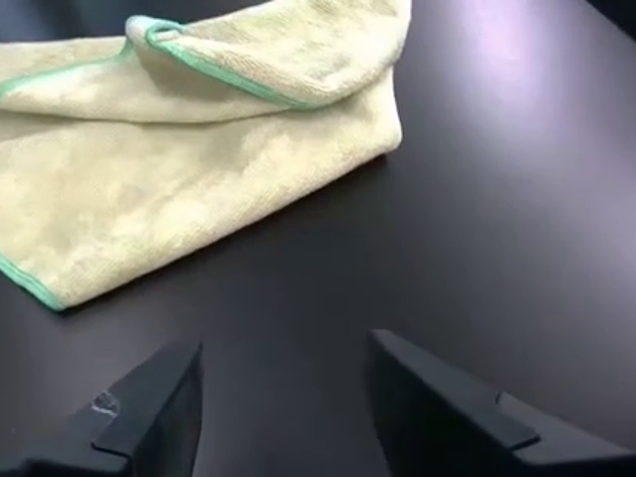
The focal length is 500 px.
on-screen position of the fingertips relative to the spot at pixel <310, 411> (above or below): Above.
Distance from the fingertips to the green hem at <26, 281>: 194 millimeters.
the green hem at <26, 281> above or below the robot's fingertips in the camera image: Above.
